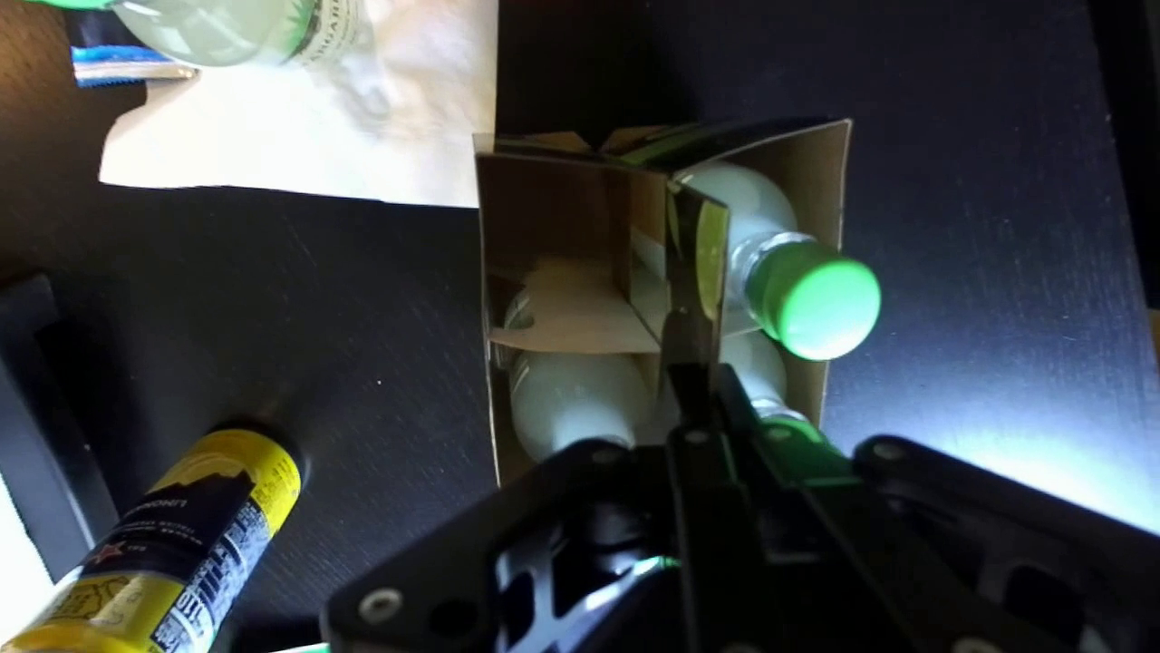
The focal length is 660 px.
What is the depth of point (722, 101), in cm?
30.1
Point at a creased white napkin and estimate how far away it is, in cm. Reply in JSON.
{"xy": [299, 146], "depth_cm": 28.8}
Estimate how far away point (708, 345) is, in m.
0.161
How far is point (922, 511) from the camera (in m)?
0.111
